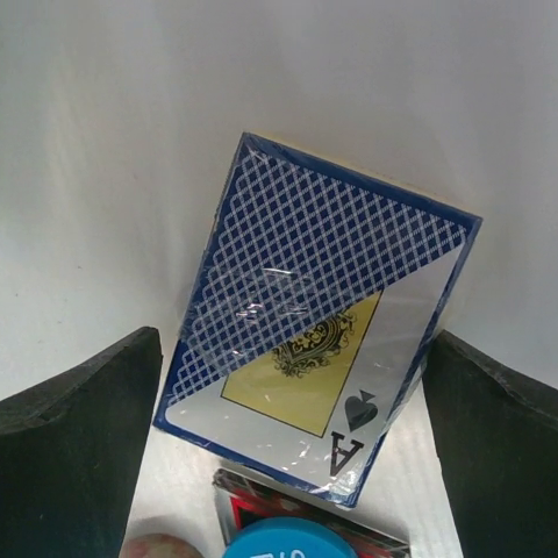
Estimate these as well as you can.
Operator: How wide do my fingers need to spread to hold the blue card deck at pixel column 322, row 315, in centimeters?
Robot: Something like 6.5 centimeters.
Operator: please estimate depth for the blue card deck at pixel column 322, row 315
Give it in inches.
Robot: Estimated at 5.2 inches.
